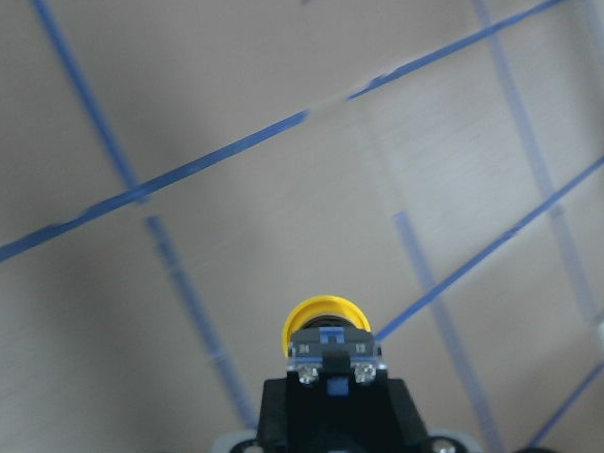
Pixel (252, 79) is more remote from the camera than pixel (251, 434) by 334 millimeters.
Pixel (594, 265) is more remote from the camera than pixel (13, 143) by 338 millimeters.
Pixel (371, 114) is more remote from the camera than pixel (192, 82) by 93 millimeters.
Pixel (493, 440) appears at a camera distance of 567 millimeters.
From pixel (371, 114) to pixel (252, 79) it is 139 millimeters.
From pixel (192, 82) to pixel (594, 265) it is 613 millimeters.
